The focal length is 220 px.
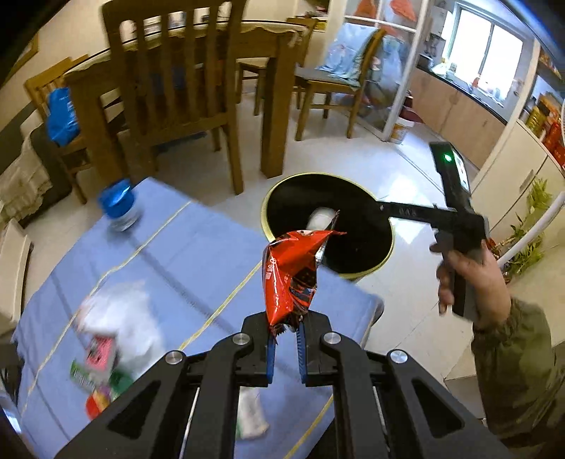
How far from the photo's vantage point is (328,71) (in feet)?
3.968

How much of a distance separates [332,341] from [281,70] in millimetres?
879

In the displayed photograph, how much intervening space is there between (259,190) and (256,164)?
0.219 m

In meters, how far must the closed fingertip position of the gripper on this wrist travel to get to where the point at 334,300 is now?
0.135

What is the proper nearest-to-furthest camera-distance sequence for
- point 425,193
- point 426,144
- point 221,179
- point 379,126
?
point 221,179 → point 425,193 → point 379,126 → point 426,144

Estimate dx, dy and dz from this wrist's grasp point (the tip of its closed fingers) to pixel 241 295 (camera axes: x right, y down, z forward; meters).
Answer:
(-0.049, 0.025, 0.111)

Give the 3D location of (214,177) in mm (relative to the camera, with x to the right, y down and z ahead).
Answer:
(-360, -345, 1052)

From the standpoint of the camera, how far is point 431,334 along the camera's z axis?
0.676m

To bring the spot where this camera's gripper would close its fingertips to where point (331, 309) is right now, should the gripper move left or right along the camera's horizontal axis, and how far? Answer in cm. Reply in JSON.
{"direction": "right", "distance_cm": 5.6}

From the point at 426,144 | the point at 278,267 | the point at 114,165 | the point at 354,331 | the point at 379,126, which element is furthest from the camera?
the point at 426,144

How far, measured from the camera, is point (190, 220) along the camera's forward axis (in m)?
0.297

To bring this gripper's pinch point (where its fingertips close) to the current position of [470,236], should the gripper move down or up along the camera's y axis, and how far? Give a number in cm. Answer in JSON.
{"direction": "up", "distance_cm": 4.3}

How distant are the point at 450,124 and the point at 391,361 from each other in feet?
9.766

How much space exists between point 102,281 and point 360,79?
1585 millimetres

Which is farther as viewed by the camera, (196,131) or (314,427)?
(196,131)

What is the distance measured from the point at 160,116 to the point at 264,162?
0.581 m

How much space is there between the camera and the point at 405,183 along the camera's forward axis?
47.76 inches

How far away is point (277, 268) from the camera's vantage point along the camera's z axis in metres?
0.098

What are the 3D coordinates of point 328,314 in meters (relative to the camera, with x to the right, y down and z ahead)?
(0.052, 0.081, 0.236)

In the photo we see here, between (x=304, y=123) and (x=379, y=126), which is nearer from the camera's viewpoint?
(x=304, y=123)

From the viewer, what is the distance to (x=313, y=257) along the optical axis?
9.8cm

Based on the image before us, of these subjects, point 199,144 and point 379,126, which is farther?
point 379,126

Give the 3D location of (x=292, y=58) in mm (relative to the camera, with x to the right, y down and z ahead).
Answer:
(32, -698, 591)

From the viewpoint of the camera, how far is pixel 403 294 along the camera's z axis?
77.5cm

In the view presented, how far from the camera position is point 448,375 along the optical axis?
0.569m

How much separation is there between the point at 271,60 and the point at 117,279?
846mm

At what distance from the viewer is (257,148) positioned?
1243mm
